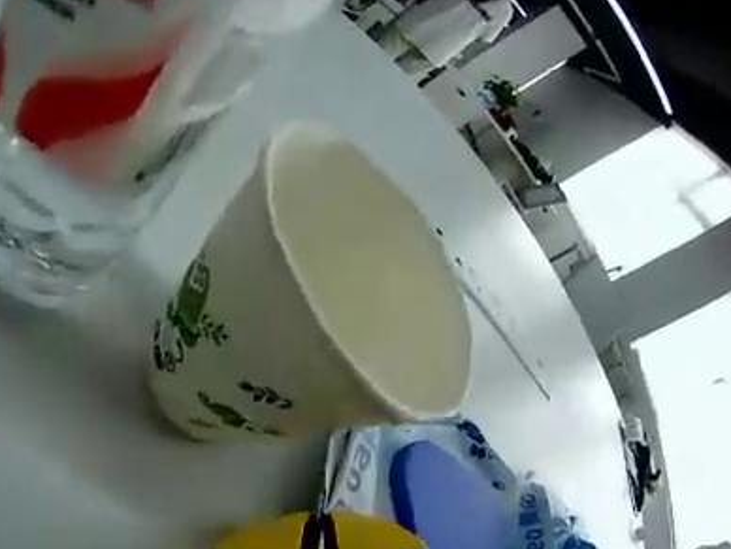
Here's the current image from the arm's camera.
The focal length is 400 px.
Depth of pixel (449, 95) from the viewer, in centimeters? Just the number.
272.4

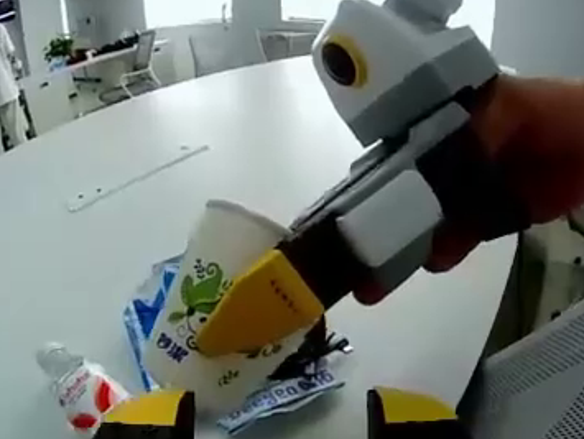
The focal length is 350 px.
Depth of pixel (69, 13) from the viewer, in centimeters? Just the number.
449.0

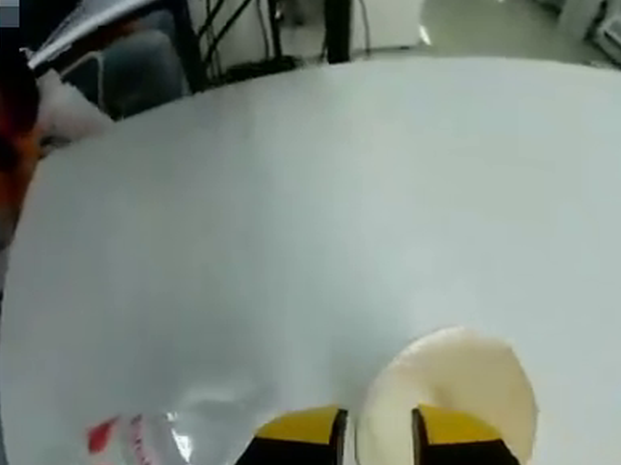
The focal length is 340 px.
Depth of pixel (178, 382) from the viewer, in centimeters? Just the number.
18.2

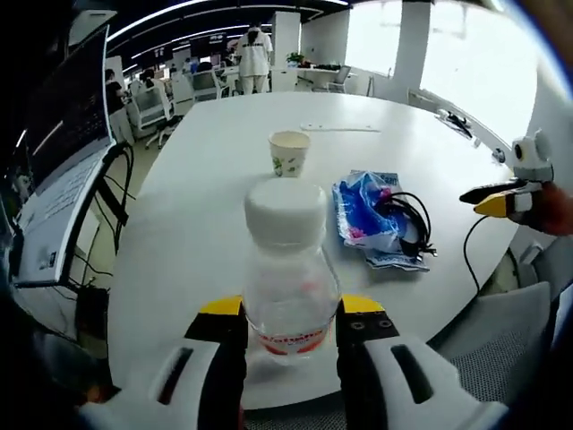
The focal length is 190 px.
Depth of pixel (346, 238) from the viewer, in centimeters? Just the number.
23.4

